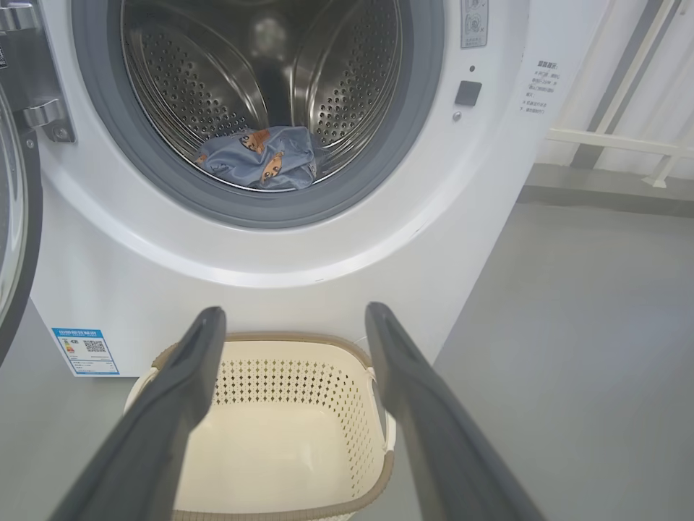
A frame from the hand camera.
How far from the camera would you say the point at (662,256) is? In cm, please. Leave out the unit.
109.7

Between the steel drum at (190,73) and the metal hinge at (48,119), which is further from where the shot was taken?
steel drum

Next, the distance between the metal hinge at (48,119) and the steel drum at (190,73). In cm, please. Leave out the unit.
35.0

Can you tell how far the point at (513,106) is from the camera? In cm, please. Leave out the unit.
34.2

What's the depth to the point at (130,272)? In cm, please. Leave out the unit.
37.7

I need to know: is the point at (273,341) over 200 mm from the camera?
yes

